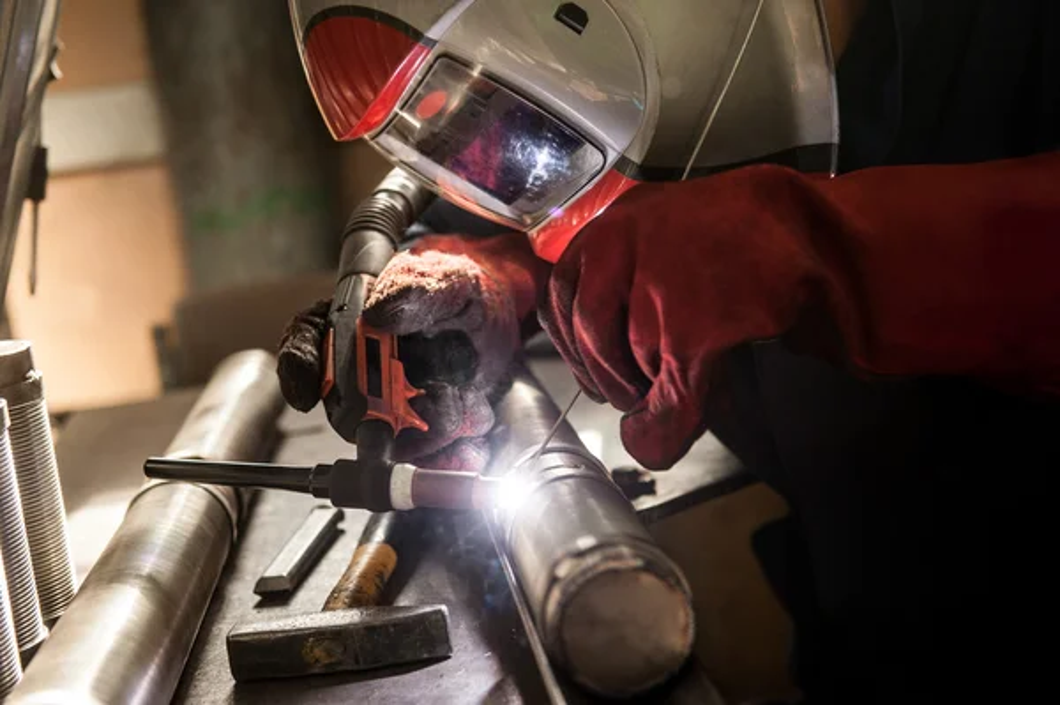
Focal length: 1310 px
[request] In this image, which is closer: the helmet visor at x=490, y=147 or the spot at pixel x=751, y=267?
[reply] That's the spot at pixel x=751, y=267.
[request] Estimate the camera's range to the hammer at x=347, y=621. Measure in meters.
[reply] The camera is 0.575 meters from the hammer at x=347, y=621.
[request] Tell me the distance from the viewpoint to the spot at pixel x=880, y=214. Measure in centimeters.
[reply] Roughly 52.4 centimeters.
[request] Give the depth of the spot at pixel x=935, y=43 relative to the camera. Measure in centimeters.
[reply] Approximately 59.6 centimeters.
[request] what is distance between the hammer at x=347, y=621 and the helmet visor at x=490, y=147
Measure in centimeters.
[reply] approx 22.8 centimeters
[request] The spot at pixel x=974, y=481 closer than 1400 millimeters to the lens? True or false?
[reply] True
